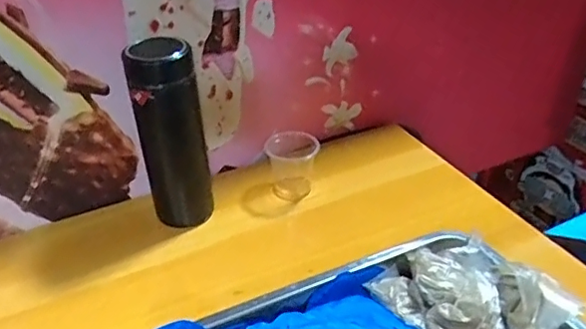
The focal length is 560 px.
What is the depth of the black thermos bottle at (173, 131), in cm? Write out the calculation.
Edges: (154, 36), (183, 227)
Physical size ≈ 22.1 cm
Apparent size = √((183 - 154)² + (227 - 36)²) = 193 px
Depth = focal length · physical size / apparent size = 560 · 22.1 / 193 = 64.1 cm
